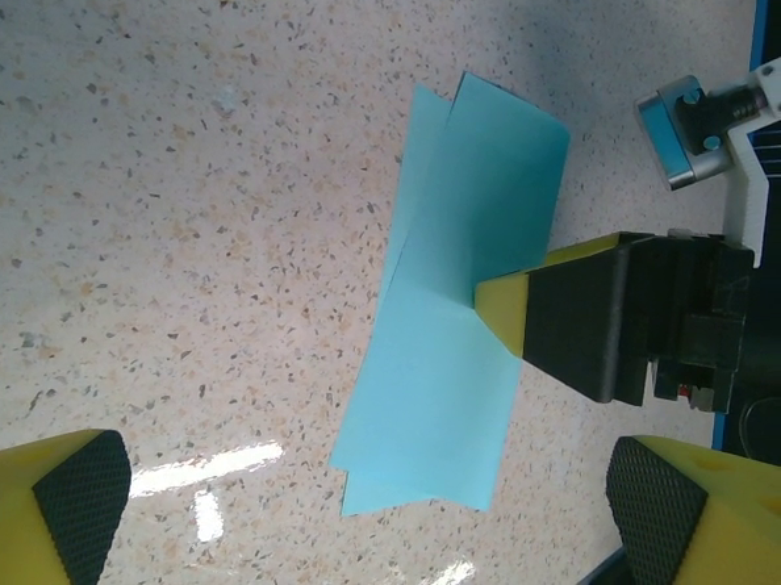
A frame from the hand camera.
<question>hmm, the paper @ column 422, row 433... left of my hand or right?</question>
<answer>Right.</answer>
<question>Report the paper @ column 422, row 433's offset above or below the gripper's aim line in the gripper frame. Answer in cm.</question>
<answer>11.0 cm down.</answer>
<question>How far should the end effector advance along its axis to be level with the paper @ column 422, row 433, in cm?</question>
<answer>11.7 cm.</answer>
